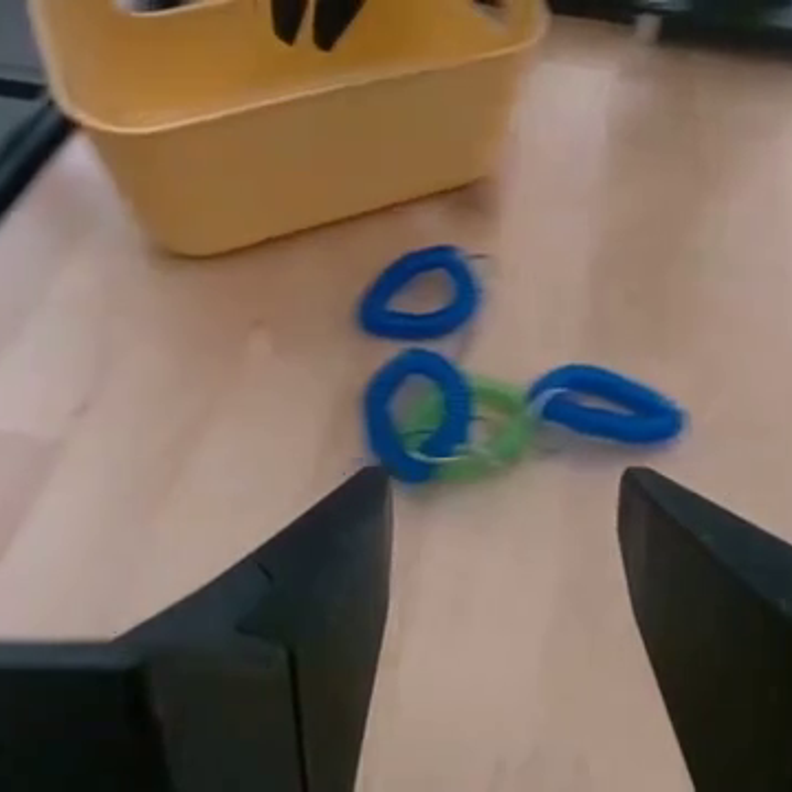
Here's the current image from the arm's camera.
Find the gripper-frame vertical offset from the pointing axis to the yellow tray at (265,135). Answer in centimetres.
up: 5.3 centimetres
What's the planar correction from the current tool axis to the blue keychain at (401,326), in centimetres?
left: 2.4 centimetres, then down: 2.3 centimetres
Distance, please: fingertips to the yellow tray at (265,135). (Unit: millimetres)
221 millimetres
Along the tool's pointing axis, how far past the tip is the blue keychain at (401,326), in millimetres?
196 millimetres
